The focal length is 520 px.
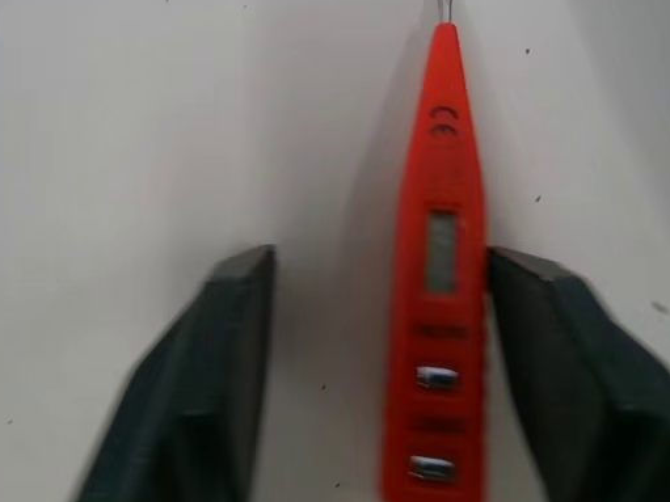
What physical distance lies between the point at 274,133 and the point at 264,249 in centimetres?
2.7

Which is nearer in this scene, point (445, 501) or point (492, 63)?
point (445, 501)

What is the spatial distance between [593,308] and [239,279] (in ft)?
0.17

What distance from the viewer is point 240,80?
0.11m

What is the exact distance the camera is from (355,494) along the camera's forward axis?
3.81 inches

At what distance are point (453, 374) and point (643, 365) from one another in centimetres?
3.0

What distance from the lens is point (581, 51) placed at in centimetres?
11.3

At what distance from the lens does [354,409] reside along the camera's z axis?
9.9cm

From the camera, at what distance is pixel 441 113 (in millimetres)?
98

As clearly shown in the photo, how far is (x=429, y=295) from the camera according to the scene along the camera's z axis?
90 millimetres

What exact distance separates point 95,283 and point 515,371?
8.2 cm

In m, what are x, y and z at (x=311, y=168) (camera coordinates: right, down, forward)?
(-0.005, -0.017, 0.109)

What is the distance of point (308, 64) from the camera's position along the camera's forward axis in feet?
0.37

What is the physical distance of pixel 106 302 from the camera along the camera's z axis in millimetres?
104

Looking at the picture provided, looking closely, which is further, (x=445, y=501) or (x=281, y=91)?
(x=281, y=91)

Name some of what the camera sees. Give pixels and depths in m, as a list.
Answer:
- slim orange screwdriver (442,275): 0.091 m

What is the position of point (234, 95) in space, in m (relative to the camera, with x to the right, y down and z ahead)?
(-0.022, -0.034, 0.112)
